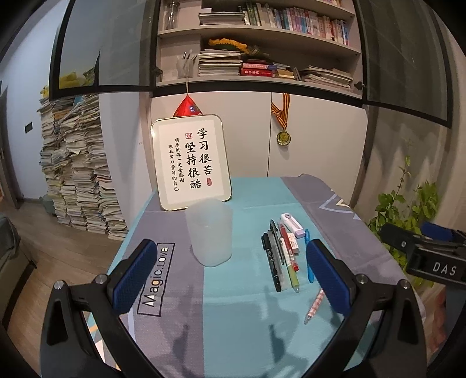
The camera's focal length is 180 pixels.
<question>Could a parallel gripper set to 0.089 m close around the frosted plastic cup at x=209, y=218?</question>
<answer>yes</answer>
<question>How far does the frosted plastic cup at x=209, y=218 lie from the point of view of this shot? Answer in a sentence.</question>
<answer>It's roughly 0.300 m from the lens.</answer>
<question>Depth reading at the black pen at x=266, y=243? Tell me briefly.</question>
<answer>Depth: 0.334 m.</answer>
